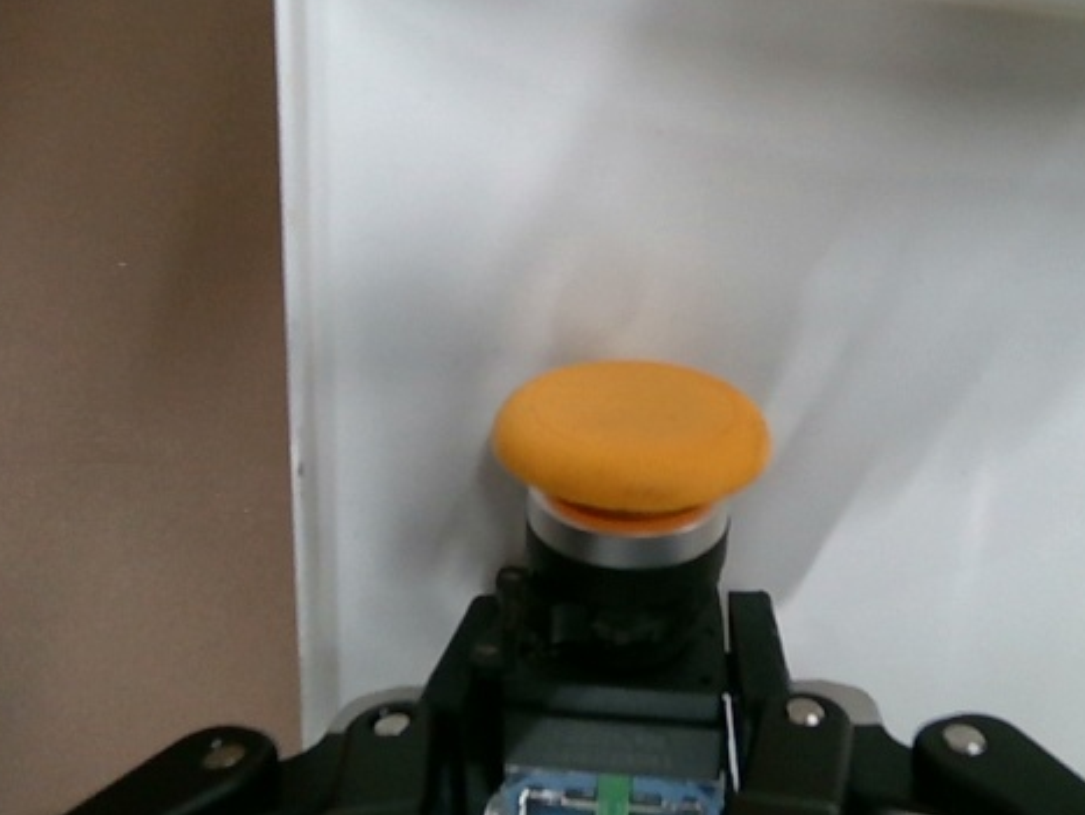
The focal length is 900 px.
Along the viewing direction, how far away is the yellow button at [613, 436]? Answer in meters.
0.122 meters

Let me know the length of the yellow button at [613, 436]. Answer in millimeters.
38 millimeters

